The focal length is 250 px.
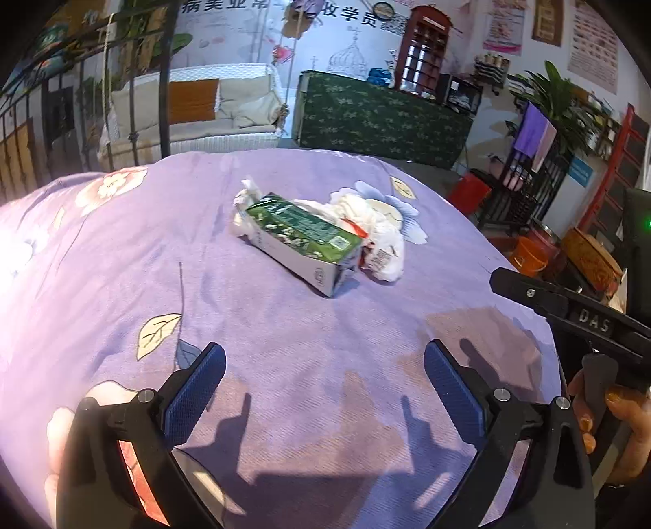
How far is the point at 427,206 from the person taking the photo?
0.382m

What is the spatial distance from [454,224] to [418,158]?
96.85 inches

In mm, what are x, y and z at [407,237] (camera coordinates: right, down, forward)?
(110, -49, 328)

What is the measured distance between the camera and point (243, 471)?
102 mm

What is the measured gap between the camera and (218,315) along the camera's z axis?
0.191 m

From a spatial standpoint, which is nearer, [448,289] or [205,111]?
[448,289]

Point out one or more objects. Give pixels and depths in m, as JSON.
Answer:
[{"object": "purple flowered tablecloth", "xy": [285, 345], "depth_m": 0.180}]

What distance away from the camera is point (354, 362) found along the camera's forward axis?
0.174 metres

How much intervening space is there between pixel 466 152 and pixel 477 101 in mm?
697

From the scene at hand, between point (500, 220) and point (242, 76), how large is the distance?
210.9 cm

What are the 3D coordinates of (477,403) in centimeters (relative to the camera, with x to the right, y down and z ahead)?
(4.8, 4.1, 6.1)

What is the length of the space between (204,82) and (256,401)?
1.883m

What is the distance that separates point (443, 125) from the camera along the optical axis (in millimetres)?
2157

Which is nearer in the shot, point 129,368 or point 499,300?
point 129,368

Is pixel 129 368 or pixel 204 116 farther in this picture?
pixel 204 116

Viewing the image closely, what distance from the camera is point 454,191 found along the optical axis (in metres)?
1.658

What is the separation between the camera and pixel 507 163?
3.626ft

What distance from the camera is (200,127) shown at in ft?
3.738
